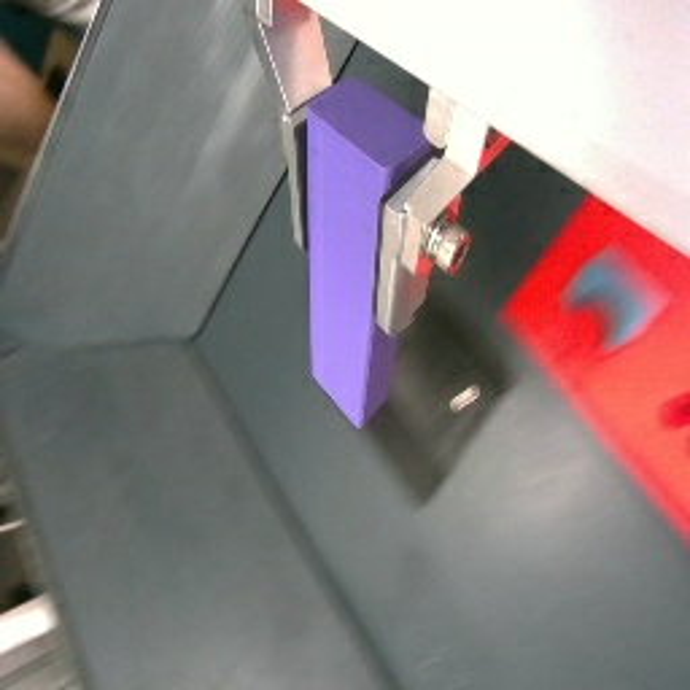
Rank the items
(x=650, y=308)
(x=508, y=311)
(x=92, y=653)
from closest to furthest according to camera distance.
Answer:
(x=650, y=308), (x=508, y=311), (x=92, y=653)

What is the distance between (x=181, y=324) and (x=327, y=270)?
0.403 meters

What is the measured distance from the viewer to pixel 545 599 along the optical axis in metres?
0.331

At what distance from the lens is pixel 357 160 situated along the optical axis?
0.118 m

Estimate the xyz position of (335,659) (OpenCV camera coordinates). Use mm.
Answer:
(-2, 215, 381)

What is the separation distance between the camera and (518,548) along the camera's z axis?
34.2cm

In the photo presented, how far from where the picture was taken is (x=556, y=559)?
0.329 m

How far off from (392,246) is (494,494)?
28.9 centimetres

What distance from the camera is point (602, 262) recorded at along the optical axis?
24.0 centimetres

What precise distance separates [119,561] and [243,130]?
34.8 centimetres

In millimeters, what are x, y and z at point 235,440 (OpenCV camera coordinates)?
(-113, 80, 467)

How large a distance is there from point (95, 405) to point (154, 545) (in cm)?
14.7

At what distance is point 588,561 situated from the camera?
319 millimetres

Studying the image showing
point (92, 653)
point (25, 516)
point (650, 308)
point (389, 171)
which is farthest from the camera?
point (25, 516)

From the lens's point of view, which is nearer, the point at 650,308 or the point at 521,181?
the point at 650,308

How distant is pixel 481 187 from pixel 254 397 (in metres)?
0.287

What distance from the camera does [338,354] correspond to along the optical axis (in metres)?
0.176

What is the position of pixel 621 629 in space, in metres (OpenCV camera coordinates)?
(0.209, 0.158, 0.307)

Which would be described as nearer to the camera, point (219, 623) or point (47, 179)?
point (219, 623)

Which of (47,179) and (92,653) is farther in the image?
(47,179)

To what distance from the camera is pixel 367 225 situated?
125 millimetres

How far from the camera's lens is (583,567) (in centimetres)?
32.0

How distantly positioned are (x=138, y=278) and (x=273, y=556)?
282 mm
